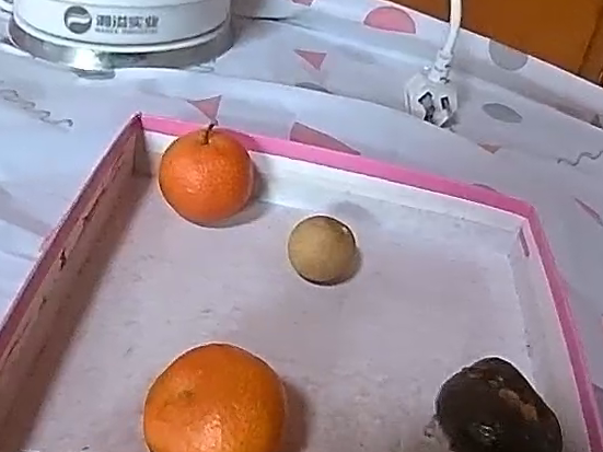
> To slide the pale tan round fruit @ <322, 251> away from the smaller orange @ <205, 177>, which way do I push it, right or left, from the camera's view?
Right.
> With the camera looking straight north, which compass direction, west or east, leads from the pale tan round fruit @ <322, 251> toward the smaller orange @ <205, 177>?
West.
